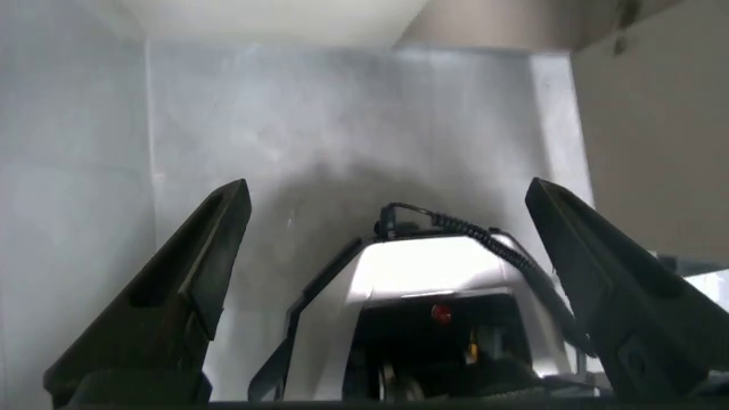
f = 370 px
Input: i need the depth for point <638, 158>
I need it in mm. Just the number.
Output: 668
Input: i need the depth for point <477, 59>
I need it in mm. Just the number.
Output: 832
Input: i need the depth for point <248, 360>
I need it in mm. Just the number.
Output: 750
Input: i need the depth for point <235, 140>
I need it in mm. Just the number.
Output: 717
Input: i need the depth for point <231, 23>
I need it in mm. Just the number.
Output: 666
